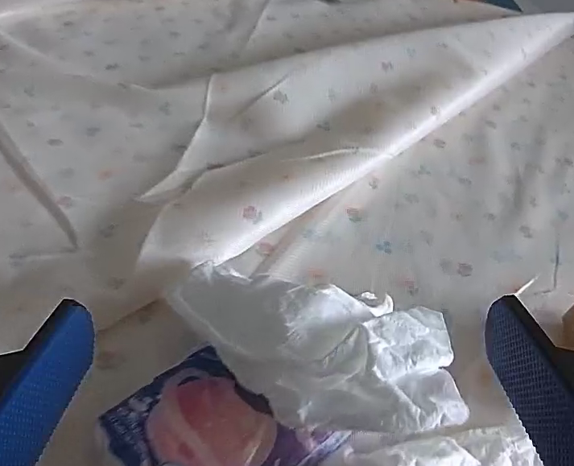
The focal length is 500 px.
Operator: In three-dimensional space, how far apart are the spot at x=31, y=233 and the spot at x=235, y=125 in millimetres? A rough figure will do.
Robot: Roughly 117 mm.
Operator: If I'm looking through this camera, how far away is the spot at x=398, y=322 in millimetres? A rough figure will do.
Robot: Roughly 143 mm.
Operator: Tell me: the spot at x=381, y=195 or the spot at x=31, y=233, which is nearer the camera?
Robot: The spot at x=31, y=233.
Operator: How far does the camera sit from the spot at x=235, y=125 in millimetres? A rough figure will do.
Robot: Roughly 253 mm.
